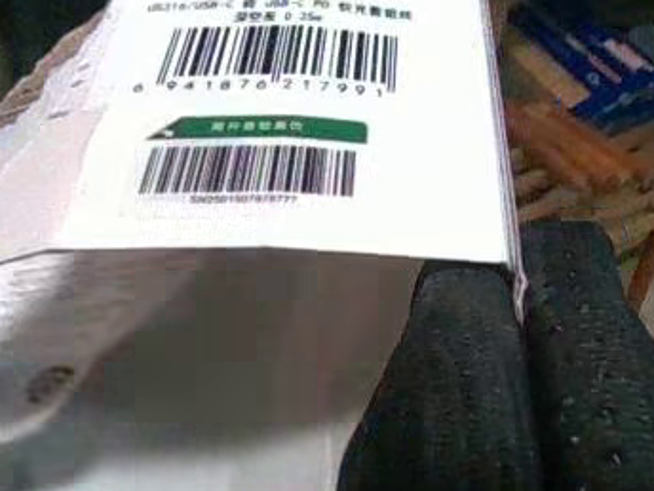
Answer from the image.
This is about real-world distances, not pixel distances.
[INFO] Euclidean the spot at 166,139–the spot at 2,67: 56.0 cm
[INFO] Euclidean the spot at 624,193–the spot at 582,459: 82.5 cm
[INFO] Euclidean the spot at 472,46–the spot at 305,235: 5.1 cm
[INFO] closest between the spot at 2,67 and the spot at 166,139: The spot at 166,139
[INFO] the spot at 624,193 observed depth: 82.0 cm
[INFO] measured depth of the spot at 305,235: 9.2 cm
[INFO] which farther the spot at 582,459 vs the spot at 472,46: The spot at 472,46
